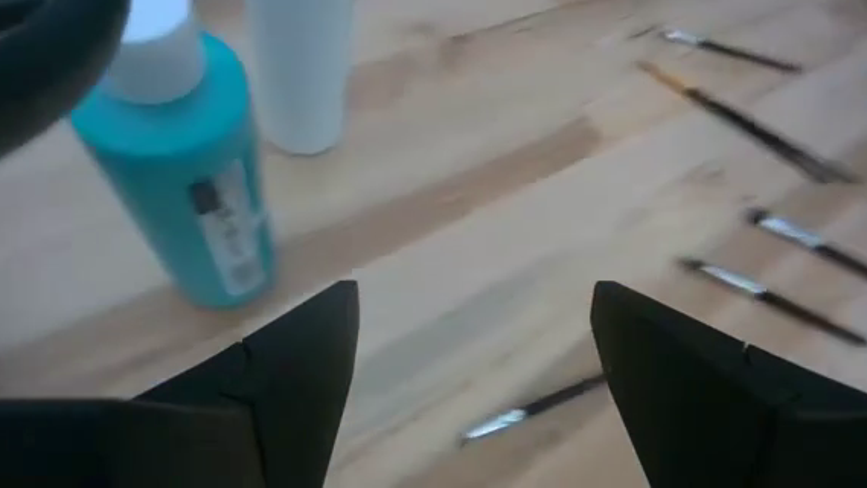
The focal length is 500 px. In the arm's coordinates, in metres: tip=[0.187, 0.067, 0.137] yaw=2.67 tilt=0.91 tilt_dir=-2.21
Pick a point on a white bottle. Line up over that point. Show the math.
White bottle: at (300, 38)
Where the gripper would land: (395, 417)
Error right in the image ≈ -0.062 m
Error up in the image ≈ 0.139 m
Image right, in the arm's axes = (cos(yaw), sin(yaw)) = (cos(2.67), sin(2.67)) = (-0.891, 0.454)
Image up, in the arm's axes = (-sin(yaw), cos(yaw)) = (-0.454, -0.891)
Move = error right × image right + error up × image up = -0.062 × (-0.891, 0.454) + 0.139 × (-0.454, -0.891) = (-0.008, -0.152) m
Goal = tip + move = (0.187, 0.067) + (-0.008, -0.152) = (0.179, -0.085) m
Distance to move = √((-0.008)² + (-0.152)²) = 0.152 m
Already lined up (within 0.02 m)? 0.152 ≥ 0.02, so no
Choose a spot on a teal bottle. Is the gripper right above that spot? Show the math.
Teal bottle: at (179, 168)
Where the gripper would land: (395, 417)
Error right in the image ≈ -0.079 m
Error up in the image ≈ 0.041 m
Image right, in the arm's axes = (cos(yaw), sin(yaw)) = (cos(2.67), sin(2.67)) = (-0.891, 0.454)
Image up, in the arm's axes = (-sin(yaw), cos(yaw)) = (-0.454, -0.891)
Move = error right × image right + error up × image up = -0.079 × (-0.891, 0.454) + 0.041 × (-0.454, -0.891) = (0.052, -0.072) m
Goal = tip + move = (0.187, 0.067) + (0.052, -0.072) = (0.239, -0.005) m
Distance to move = √(0.052² + (-0.072)²) = 0.089 m
Lined up (within 0.02 m)? 0.089 ≥ 0.02, so no
